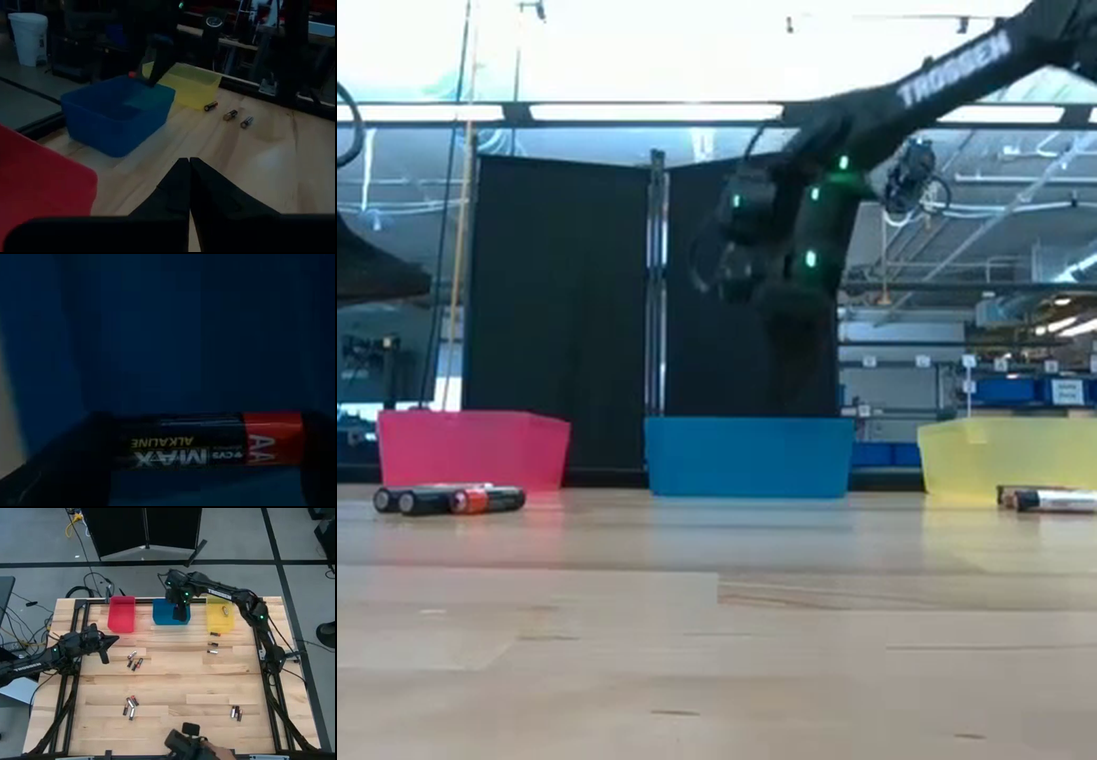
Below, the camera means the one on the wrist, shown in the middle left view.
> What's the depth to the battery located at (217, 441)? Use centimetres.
9.6 cm
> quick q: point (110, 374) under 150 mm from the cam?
No
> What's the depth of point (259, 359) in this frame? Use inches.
7.4 in
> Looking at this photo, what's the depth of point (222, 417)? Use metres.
0.099 m
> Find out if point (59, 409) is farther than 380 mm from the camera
No
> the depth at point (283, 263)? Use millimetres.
181 mm
